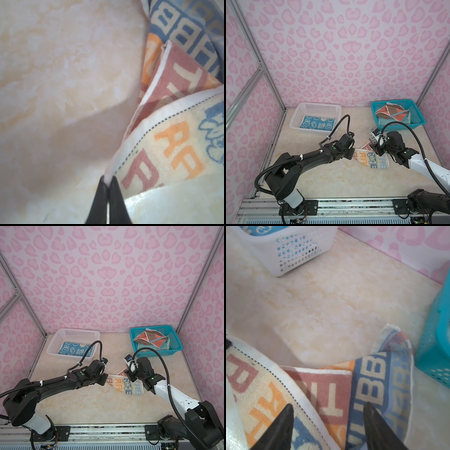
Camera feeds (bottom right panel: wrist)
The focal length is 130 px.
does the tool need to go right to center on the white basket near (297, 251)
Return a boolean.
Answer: False
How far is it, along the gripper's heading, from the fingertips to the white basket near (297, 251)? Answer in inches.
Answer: 10.8 in.
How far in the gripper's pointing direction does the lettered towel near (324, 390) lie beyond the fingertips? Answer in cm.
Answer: 7.3 cm.
